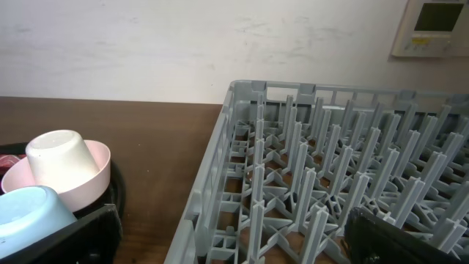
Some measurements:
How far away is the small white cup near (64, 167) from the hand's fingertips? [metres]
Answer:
0.292 metres in a straight line.
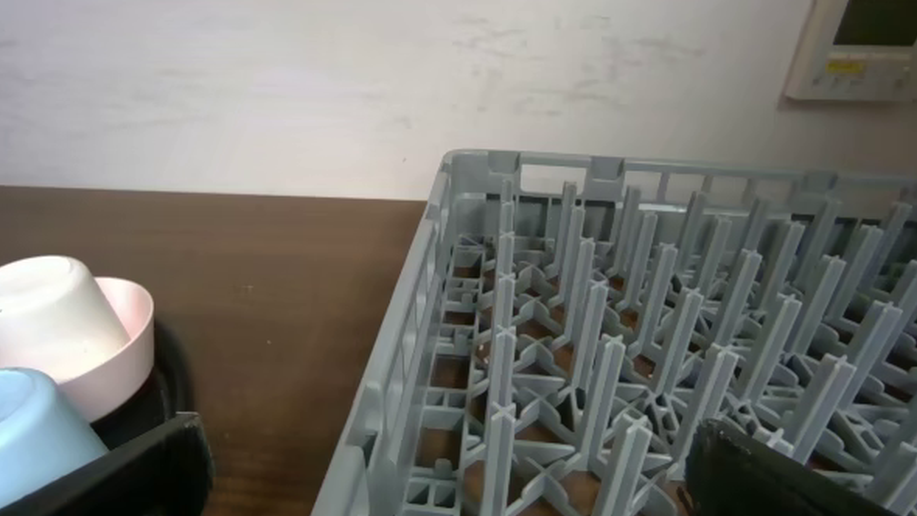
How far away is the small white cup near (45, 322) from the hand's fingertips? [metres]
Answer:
0.288 metres in a straight line.
